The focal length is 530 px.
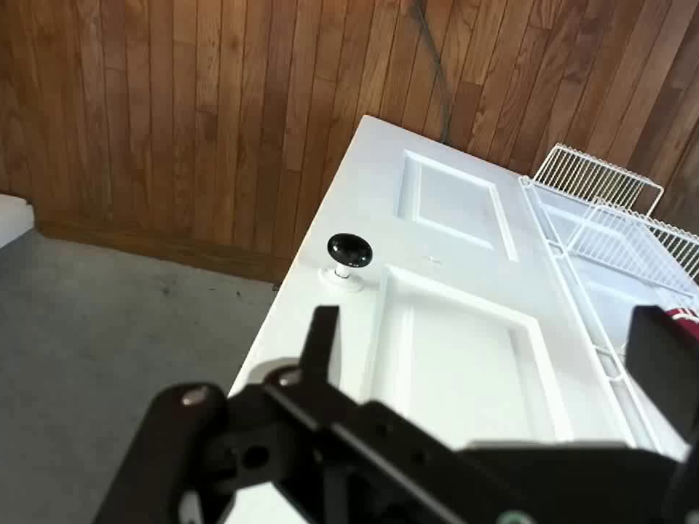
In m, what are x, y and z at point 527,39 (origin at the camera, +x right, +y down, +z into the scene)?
(0.417, -0.522, 1.229)

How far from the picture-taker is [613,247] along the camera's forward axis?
110.9cm

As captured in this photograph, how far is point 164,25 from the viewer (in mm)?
1354

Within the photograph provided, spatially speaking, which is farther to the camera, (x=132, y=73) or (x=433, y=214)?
(x=132, y=73)

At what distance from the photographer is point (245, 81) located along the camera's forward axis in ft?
4.562

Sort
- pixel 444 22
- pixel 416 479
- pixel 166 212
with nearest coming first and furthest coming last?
pixel 416 479, pixel 444 22, pixel 166 212

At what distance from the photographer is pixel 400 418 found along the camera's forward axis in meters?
0.094

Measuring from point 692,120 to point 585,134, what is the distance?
0.819 feet

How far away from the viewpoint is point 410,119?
1368 millimetres

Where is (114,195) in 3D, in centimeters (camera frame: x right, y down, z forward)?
(-69.2, -19.7, 163.5)

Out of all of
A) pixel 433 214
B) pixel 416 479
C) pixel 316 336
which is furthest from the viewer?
pixel 433 214

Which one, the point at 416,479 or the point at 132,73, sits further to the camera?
the point at 132,73

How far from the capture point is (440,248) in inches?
33.81

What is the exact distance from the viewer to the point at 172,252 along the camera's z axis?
1.718 meters

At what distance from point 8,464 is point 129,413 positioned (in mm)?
280

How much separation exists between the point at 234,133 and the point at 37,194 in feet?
2.192

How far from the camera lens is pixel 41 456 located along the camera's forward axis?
4.435 feet

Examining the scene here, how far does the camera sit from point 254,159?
1.499 m

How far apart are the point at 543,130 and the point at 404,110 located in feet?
1.169

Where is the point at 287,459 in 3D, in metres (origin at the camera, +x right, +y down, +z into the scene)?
(-0.013, 0.043, 0.117)

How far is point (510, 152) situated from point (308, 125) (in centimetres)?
53.6

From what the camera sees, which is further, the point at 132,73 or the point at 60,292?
the point at 60,292

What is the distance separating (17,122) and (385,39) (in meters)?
1.055
